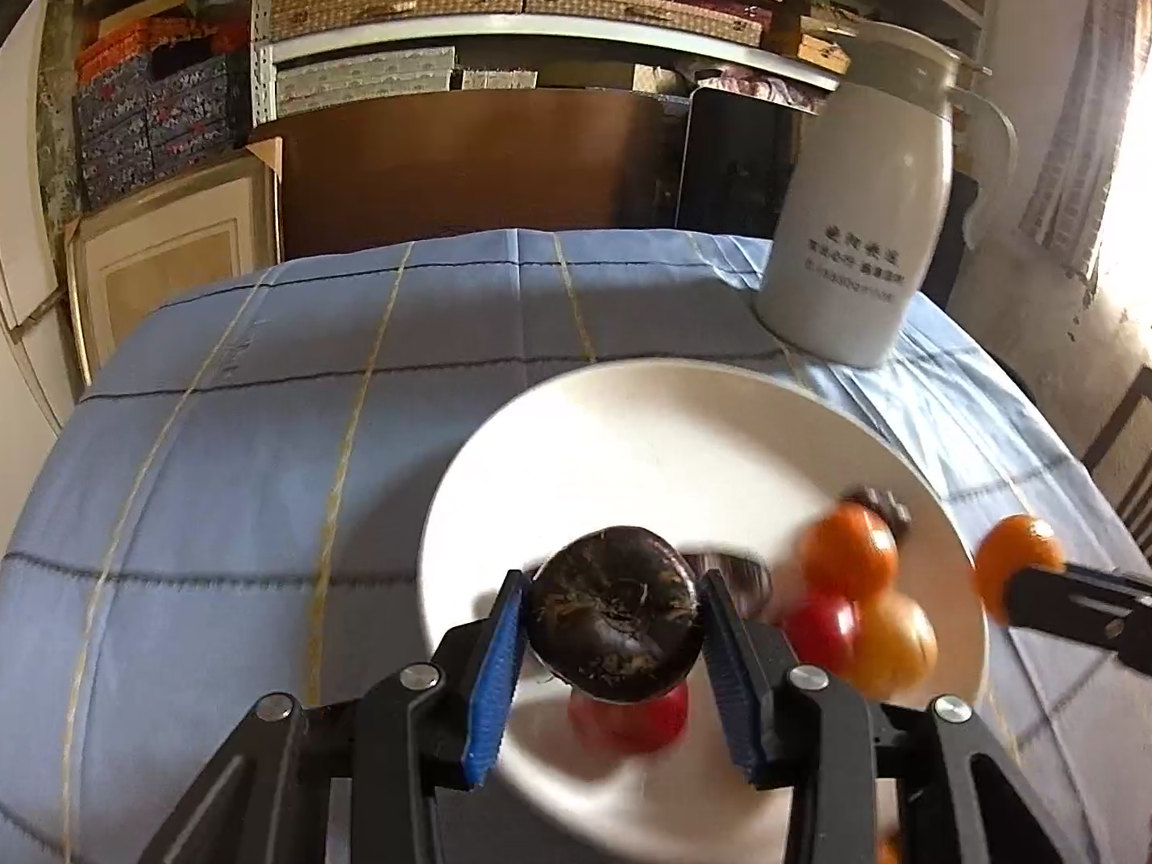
check: width of the dark brown round fruit < 2.5 centimeters? Answer yes or no.
no

From the blue checked tablecloth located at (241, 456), how far is the tall white jug located at (857, 229)? Give it in centimetres.
45.3 centimeters

Range to the tall white jug? Give it in centimetres.
31.5 centimeters

How far from the camera would you say the blue checked tablecloth is? Give it in centimetres.
23.9 centimeters

Do you think the dark brown round fruit or the white plate is closer to the camera?
the dark brown round fruit

